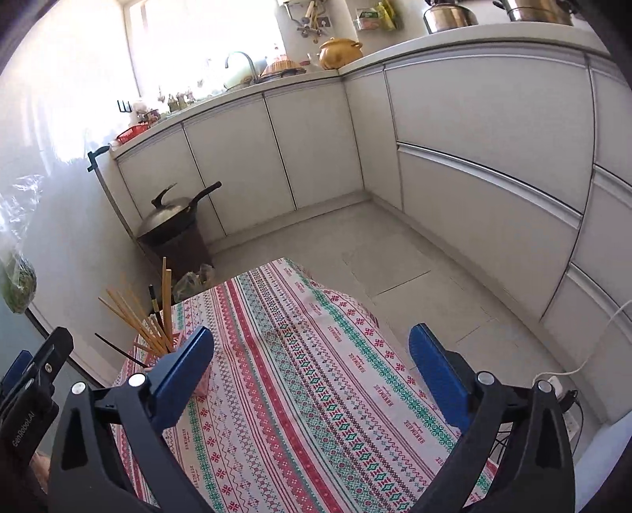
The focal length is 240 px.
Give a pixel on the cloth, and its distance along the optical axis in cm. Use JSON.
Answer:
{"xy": [316, 375], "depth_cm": 34.7}

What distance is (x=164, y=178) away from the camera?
993 mm

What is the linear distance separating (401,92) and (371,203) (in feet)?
2.512

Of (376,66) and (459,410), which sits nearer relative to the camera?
(459,410)

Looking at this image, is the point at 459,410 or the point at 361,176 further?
the point at 361,176

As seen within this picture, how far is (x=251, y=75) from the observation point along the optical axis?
1152mm

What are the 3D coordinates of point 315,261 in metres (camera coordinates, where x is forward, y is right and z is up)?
(1.049, 0.014, -0.004)

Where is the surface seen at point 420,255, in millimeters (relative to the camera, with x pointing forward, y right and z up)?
(909, 436, 23)

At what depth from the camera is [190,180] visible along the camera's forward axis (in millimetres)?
1046

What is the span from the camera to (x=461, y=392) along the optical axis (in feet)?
0.204

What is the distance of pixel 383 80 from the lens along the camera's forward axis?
2.307ft

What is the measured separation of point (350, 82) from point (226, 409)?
1.287m

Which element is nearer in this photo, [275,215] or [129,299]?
[129,299]

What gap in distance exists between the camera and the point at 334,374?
13.51 inches

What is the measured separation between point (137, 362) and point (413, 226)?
3.611ft

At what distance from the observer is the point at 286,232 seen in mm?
1319

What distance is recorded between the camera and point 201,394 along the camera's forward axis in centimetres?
34.2

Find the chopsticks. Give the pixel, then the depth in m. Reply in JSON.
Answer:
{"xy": [134, 320], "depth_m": 0.326}

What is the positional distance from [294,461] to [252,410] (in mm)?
108
